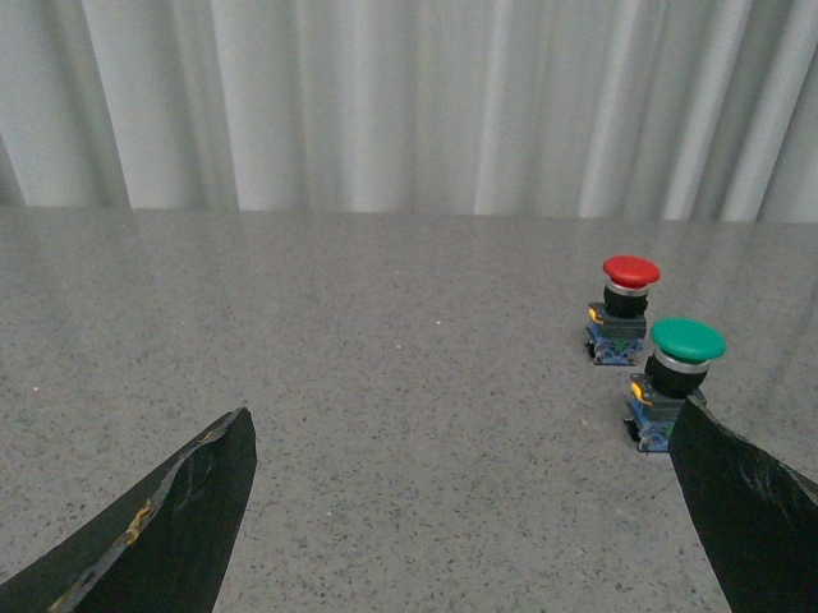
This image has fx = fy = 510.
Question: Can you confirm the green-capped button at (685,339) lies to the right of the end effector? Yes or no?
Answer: Yes.

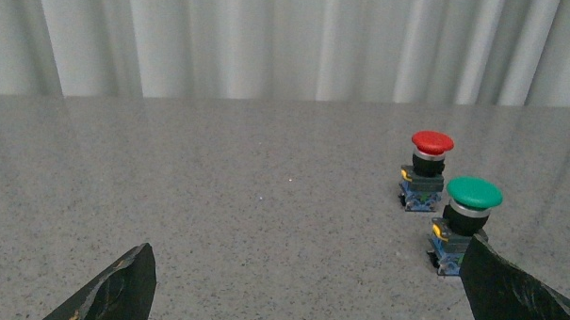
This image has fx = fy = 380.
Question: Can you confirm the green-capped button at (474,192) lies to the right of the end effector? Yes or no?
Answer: Yes.

